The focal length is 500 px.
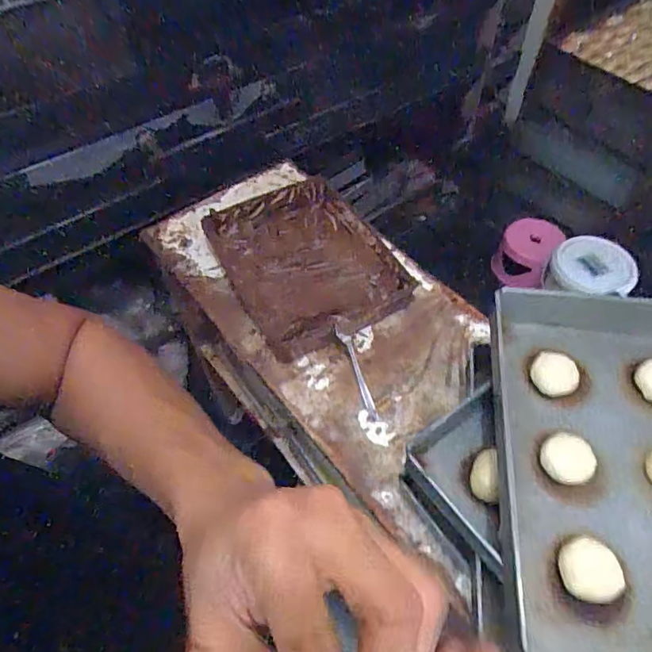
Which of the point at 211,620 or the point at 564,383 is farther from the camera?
the point at 564,383

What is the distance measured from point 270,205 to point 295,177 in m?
0.130

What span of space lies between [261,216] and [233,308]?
210mm

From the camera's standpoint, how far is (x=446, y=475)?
61.7cm

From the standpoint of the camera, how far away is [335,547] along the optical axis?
184 mm

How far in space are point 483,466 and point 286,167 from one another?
31.21 inches

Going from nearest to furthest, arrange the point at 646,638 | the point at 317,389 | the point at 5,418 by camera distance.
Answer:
the point at 5,418, the point at 646,638, the point at 317,389

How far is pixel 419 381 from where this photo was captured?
0.837 m

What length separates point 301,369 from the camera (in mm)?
850

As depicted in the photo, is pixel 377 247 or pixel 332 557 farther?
pixel 377 247

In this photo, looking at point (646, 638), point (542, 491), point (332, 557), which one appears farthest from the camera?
point (542, 491)

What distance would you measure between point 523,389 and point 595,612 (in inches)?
9.25

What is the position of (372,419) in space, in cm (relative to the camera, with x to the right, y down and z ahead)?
(7.4, 15.0, 79.7)

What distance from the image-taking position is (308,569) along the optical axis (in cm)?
17.8

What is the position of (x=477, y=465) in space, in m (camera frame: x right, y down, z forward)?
(0.180, 0.165, 0.593)

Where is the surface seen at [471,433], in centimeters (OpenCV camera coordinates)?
(17.8, 13.1, 61.1)

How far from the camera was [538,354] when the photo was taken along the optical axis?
61.7cm

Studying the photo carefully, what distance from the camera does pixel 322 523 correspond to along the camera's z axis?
190 mm

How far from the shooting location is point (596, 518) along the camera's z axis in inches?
20.72

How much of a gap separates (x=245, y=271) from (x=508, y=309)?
0.509 m

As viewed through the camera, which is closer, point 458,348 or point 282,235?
point 458,348

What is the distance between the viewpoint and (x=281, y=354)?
88.7 cm

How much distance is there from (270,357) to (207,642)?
27.16 inches
